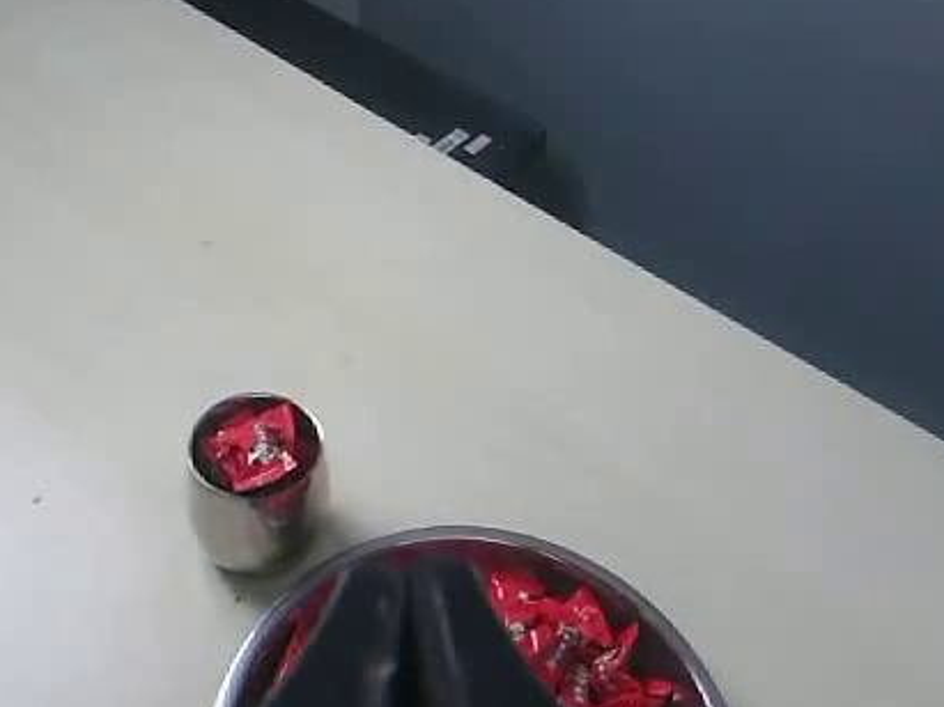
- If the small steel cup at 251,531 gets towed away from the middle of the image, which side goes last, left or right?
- right
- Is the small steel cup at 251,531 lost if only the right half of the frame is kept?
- yes
